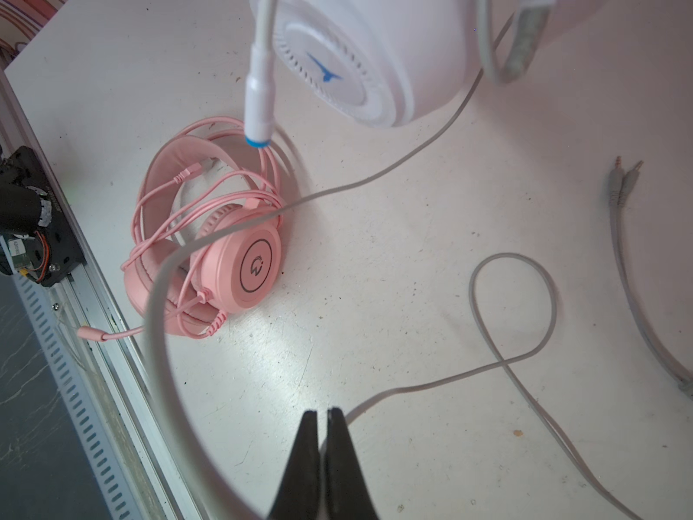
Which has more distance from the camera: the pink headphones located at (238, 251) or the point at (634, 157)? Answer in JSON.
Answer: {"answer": "point at (634, 157)"}
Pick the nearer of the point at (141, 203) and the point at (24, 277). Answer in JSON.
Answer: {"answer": "point at (141, 203)"}
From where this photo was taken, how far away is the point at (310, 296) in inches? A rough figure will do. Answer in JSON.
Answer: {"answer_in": 13}
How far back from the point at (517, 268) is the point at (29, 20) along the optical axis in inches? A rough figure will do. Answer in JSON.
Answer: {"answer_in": 6}
